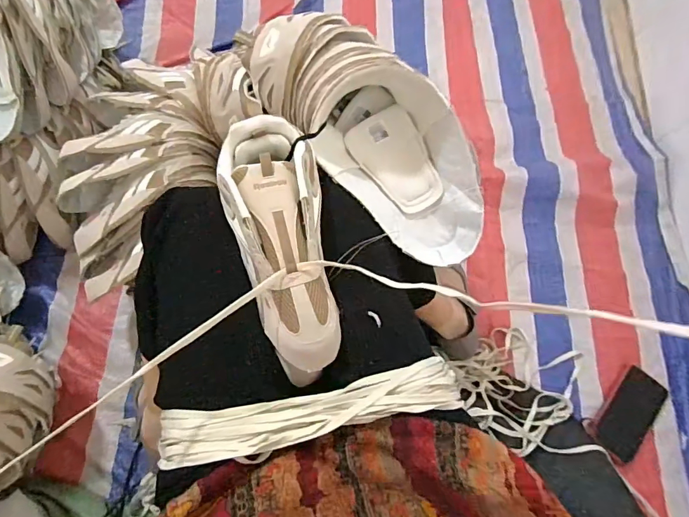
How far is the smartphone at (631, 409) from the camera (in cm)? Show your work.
Edges: (653, 377), (608, 453)
Actual span across the view ~ 15.0 cm
Apparent span = sqrt((653 - 608)**2 + (453 - 377)**2) = 88 px
Focal length ~ 420 px
Distance = focal length * actual span / apparent span = 420 * 15.0 / 88 = 71.6 cm
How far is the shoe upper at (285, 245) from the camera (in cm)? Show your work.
Edges: (250, 117), (321, 375)
Actual span across the view ~ 27.6 cm
Apparent span = sqrt((321 - 250)**2 + (375 - 117)**2) = 268 px
Distance = focal length * actual span / apparent span = 420 * 27.6 / 268 = 43.3 cm
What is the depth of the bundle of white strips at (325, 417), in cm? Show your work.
Edges: (158, 444), (458, 383)
Actual span across the view ~ 29.9 cm
Apparent span = sqrt((458 - 158)**2 + (444 - 383)**2) = 306 px
Distance = focal length * actual span / apparent span = 420 * 29.9 / 306 = 41.0 cm
